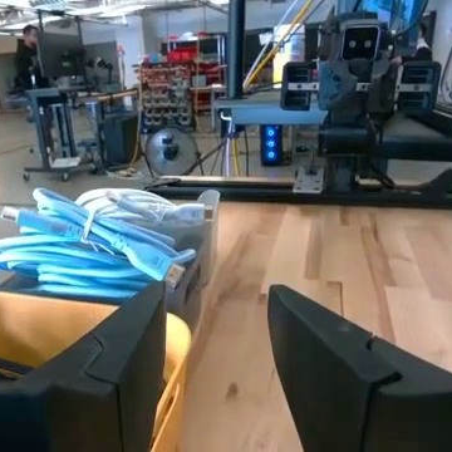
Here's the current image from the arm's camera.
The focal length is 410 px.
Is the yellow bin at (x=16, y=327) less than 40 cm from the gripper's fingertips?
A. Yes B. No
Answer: A
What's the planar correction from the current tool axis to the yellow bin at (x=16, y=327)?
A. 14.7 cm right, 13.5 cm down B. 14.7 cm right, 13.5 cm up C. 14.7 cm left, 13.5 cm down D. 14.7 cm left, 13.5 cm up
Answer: C
